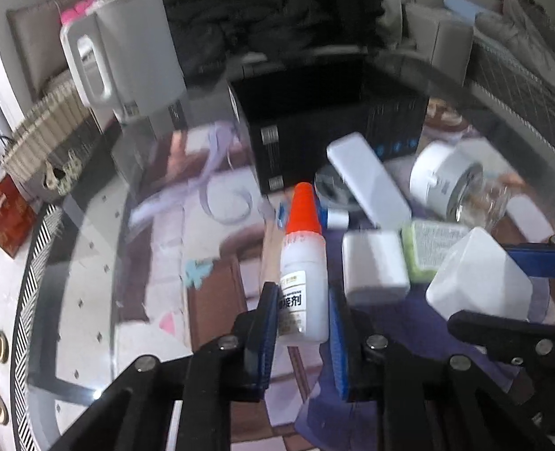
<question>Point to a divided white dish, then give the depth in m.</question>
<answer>not in view</answer>
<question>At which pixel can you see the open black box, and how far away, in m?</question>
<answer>(328,131), 0.212 m</answer>
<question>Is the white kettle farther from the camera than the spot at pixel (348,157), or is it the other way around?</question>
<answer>the white kettle</answer>
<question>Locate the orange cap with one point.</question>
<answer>(303,214)</answer>
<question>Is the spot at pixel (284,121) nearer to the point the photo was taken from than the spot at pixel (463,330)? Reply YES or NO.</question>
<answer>NO</answer>
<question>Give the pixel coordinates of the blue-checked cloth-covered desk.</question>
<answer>not found</answer>
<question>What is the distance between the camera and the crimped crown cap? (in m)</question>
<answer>no crimped crown cap in view</answer>
